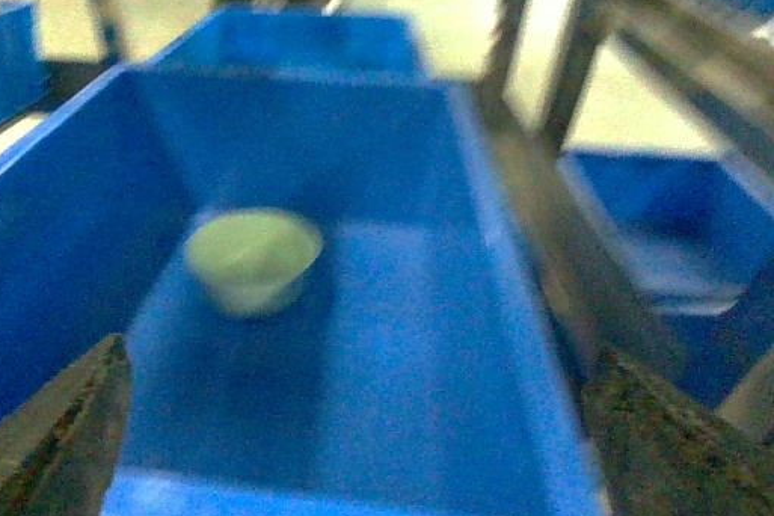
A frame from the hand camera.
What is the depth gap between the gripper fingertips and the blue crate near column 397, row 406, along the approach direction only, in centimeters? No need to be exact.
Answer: 25 centimeters ahead.
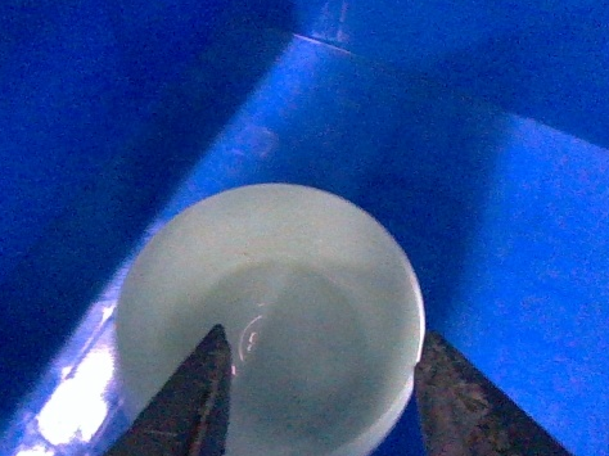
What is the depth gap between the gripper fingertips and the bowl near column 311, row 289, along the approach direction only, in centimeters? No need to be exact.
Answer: 11 centimeters ahead.
